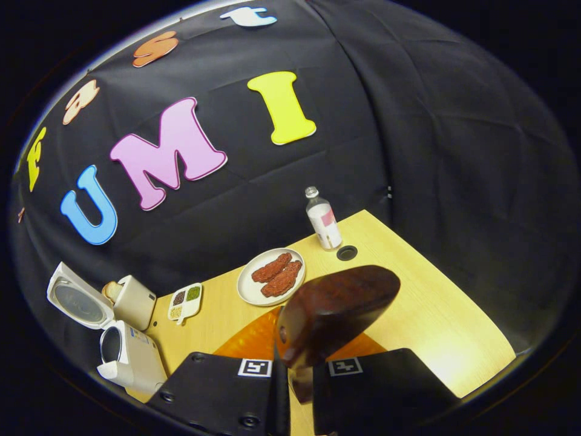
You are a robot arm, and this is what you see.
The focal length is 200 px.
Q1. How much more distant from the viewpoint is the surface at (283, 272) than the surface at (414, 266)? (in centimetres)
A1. 14.3cm.

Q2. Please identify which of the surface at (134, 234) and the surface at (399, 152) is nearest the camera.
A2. The surface at (134, 234).

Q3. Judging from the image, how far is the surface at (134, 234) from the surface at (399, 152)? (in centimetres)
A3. 111.6cm.

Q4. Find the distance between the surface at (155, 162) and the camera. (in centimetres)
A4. 49.8cm.

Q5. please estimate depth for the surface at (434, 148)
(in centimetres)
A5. 51.4cm.

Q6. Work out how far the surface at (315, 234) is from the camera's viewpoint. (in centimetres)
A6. 61.3cm.

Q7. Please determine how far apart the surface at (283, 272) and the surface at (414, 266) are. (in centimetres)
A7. 32.9cm.

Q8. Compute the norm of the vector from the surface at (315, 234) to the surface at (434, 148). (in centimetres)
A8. 56.6cm.

